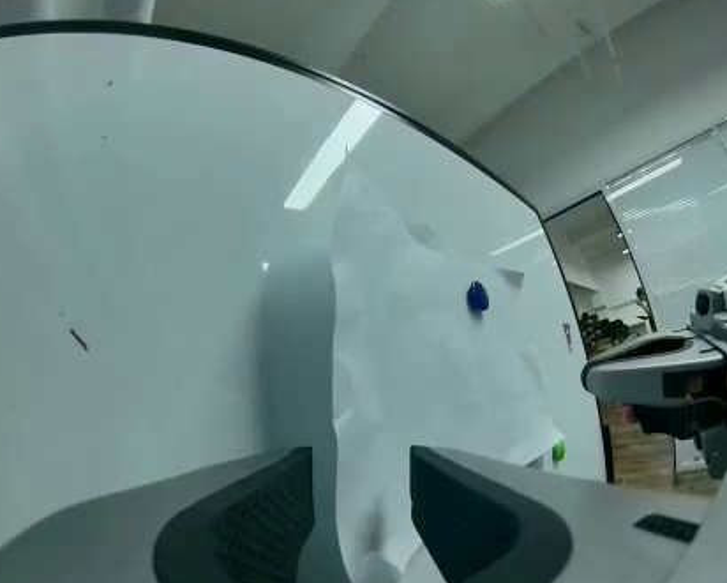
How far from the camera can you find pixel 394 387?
15.3 centimetres

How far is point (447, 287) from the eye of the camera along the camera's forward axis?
0.734 ft

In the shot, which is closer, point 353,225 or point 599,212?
point 353,225

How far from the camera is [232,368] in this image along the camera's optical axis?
4.19 inches

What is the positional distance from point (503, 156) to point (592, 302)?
5.748 ft

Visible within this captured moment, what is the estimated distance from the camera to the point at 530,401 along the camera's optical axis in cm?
24.9

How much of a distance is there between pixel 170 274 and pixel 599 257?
3.06 m

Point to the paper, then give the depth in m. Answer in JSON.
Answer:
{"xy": [397, 343], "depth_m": 0.167}

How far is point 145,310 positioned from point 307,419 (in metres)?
0.09

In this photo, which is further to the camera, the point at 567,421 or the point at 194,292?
the point at 567,421

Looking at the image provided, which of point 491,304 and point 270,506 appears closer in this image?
point 270,506

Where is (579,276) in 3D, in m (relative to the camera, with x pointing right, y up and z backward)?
(2.147, 0.196, -2.225)

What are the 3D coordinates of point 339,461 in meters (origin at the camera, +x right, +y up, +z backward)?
(-0.012, -0.084, -0.116)

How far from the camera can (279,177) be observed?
0.16 m

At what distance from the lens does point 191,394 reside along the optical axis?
0.09 metres

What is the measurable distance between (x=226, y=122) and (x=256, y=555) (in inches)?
9.04

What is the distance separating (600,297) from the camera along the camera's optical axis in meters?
2.08

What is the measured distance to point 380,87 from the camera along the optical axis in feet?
6.30
